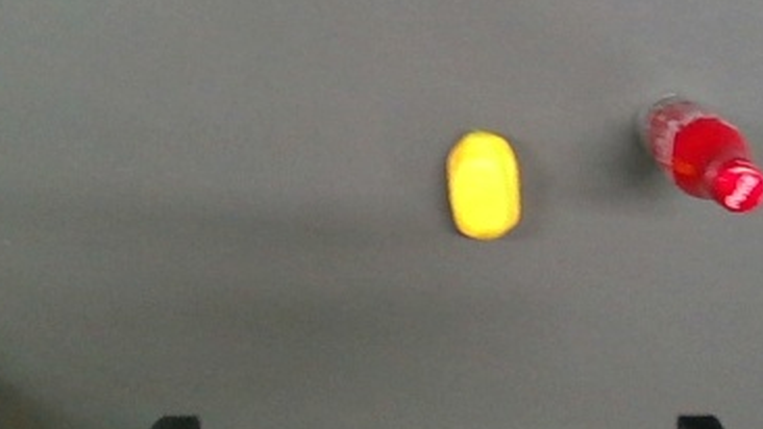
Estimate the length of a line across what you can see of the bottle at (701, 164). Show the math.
True span ≈ 5.0 cm
Edges: (686, 193), (724, 121)
Span in pixels = √((724 - 686)² + (193 - 121)²) = 81 px
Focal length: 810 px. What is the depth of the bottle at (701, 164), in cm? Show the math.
Depth = focal length × true span / span in pixels = 810 × 5.0 / 81 = 50.0 cm
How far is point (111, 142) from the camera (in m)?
0.610
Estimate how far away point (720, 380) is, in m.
0.643
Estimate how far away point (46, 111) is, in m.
0.605
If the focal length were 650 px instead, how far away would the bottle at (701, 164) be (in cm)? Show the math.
Depth = focal length × true span / span in pixels = 650 × 5.0 / 81 = 40.1 cm
